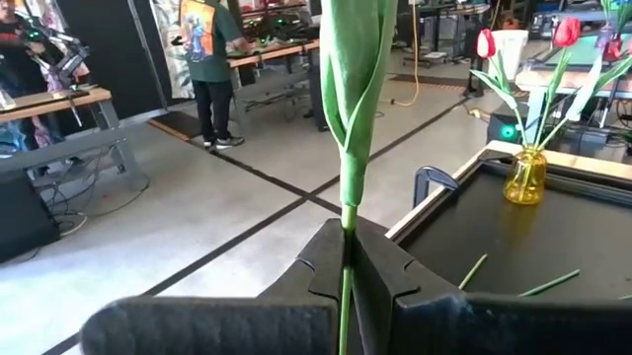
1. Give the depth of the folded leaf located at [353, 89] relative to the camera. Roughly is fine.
9 cm
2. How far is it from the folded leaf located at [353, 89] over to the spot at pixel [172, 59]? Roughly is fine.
544 cm
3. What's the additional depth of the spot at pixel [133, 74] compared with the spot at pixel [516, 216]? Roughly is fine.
384 cm
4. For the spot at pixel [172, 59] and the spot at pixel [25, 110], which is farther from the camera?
the spot at pixel [172, 59]
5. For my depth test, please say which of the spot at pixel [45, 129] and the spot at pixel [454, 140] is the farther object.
the spot at pixel [454, 140]
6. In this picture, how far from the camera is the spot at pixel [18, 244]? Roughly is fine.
210 cm
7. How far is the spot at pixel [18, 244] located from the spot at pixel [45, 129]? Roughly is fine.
86 cm
